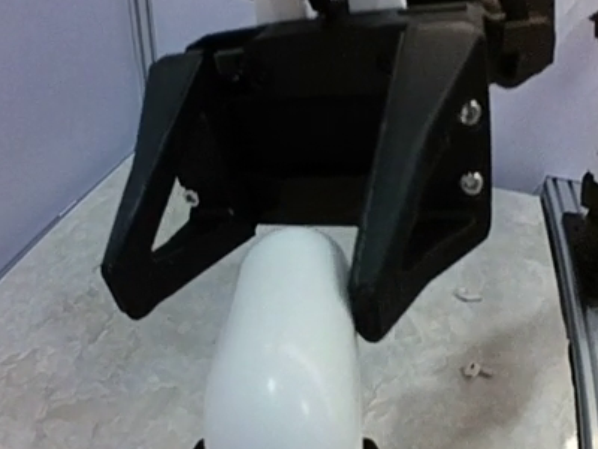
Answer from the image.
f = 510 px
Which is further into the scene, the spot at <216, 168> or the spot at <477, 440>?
the spot at <477, 440>

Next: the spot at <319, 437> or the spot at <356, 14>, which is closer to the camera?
the spot at <319, 437>

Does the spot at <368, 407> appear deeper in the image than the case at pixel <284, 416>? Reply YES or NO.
YES

